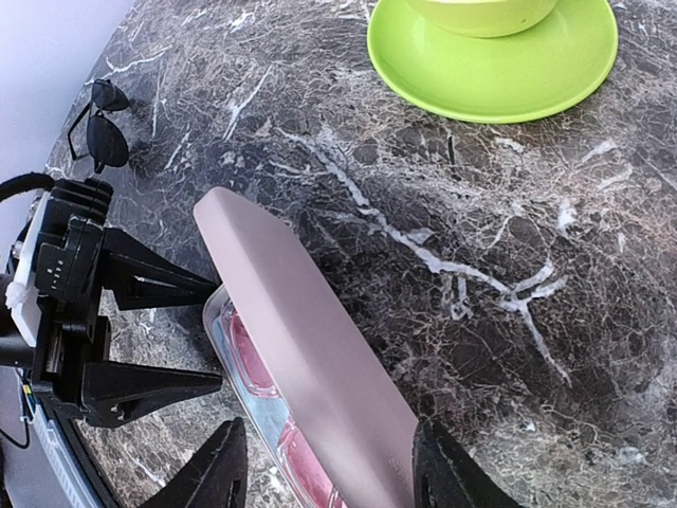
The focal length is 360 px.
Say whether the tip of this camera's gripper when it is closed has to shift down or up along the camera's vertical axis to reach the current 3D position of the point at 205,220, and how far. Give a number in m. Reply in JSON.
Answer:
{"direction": "up", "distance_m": 0.065}

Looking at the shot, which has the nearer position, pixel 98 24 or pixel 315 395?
pixel 315 395

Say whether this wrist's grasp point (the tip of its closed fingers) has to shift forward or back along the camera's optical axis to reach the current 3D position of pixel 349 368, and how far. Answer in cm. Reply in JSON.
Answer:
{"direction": "forward", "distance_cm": 3.1}

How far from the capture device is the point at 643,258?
12.5cm

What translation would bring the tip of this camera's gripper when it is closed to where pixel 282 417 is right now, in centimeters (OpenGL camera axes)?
(-2.4, -3.3, -8.3)

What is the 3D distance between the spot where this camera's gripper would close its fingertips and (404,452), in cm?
3.3

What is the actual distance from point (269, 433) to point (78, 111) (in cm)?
58.2

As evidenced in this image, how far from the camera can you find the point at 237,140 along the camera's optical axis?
25.6 cm

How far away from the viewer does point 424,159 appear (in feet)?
0.61

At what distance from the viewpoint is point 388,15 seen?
0.20 m

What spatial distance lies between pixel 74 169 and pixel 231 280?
0.46 m

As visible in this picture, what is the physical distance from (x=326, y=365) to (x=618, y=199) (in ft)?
0.51

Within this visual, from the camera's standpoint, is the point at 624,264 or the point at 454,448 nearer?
the point at 454,448

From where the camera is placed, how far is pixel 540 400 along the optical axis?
0.450 ft

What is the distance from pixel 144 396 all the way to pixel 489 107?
9.00 inches

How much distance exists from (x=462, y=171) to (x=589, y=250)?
0.07 metres

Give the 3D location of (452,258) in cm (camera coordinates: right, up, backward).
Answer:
(6.0, -0.2, -17.0)

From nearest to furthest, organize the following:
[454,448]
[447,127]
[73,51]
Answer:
[454,448] < [447,127] < [73,51]

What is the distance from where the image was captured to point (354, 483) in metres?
0.09

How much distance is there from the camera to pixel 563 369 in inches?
5.32

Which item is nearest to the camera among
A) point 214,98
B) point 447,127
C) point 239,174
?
point 447,127

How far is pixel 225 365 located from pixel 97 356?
3.18 inches

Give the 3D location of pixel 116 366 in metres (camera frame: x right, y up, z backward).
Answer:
(-0.104, -0.055, -0.152)

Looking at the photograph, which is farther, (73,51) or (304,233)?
(73,51)

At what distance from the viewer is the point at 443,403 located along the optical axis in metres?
0.16

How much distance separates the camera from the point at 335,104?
8.69 inches

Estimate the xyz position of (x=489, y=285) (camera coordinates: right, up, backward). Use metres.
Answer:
(0.076, -0.014, -0.159)
